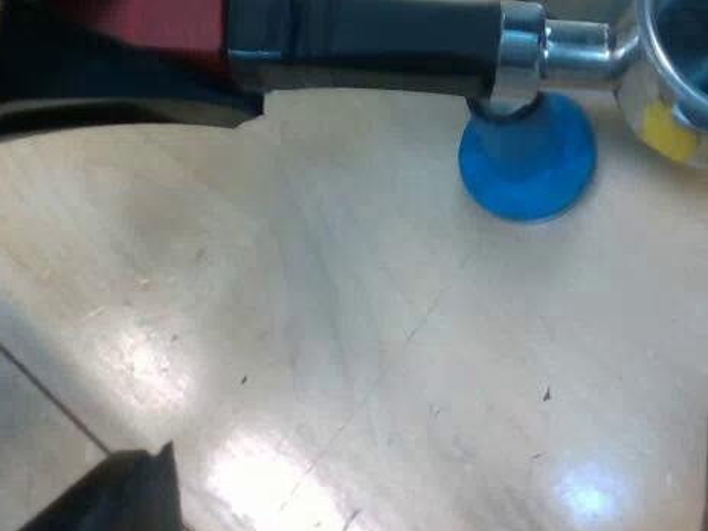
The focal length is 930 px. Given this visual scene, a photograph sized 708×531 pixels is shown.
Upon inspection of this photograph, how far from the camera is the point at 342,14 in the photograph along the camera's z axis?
243 millimetres

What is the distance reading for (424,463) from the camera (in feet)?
1.10

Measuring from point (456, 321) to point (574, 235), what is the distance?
0.05 m

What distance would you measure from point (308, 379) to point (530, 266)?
0.09 m

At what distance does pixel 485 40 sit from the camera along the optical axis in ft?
0.80

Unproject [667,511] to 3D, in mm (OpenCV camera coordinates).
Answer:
(105, 83, 308)

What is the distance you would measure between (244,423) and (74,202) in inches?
4.85

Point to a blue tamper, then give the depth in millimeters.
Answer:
(530, 164), 315 millimeters

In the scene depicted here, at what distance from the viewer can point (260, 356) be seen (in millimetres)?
363

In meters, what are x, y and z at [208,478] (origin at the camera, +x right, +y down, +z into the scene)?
(-0.055, 0.081, 0.357)

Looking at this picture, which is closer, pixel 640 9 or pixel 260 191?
pixel 640 9

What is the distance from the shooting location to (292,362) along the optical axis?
358mm

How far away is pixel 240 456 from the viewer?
35.5cm

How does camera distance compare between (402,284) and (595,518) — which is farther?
(402,284)

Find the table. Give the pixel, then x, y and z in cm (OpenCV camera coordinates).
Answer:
(373,357), at (0.7, 3.5, 34.9)

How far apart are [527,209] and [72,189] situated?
19.4cm

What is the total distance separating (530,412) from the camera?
1.076 ft

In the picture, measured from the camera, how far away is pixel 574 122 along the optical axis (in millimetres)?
331

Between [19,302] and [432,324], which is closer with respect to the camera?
[432,324]
